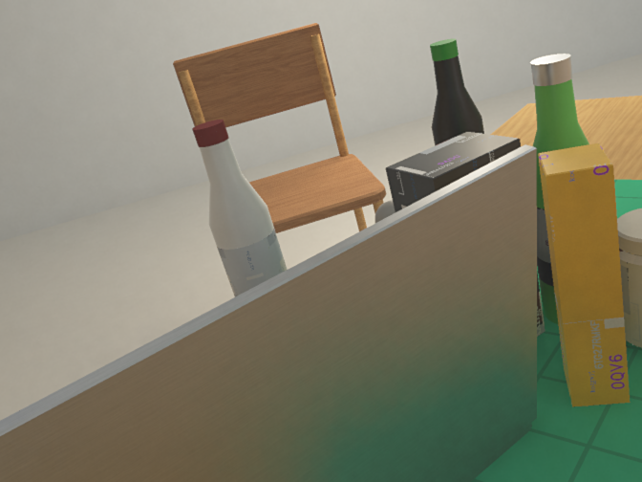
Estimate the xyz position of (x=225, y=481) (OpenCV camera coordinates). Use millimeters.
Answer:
(-43, 110, 286)

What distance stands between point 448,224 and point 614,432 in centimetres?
22.5

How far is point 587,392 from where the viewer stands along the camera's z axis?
1.472 feet

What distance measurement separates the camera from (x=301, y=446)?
1.011ft

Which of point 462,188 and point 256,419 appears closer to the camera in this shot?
point 256,419

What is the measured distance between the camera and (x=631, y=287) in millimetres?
470

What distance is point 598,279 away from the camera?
408mm

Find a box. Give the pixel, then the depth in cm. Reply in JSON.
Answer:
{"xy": [587, 272], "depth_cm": 40.8}

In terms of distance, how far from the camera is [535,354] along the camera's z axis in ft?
1.36

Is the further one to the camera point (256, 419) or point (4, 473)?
point (256, 419)

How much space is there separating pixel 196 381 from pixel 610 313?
0.971ft

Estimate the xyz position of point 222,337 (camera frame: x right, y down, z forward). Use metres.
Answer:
(-0.041, 0.040, 0.259)

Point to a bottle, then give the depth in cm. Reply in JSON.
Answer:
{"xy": [237, 214], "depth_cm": 59.5}

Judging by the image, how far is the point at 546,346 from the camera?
1.736ft

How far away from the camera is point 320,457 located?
0.32 m

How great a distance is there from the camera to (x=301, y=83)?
1.80 meters

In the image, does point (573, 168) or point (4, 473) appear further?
point (573, 168)

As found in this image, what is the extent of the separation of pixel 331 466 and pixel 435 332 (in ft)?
0.29

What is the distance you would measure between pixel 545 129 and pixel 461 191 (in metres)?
0.21
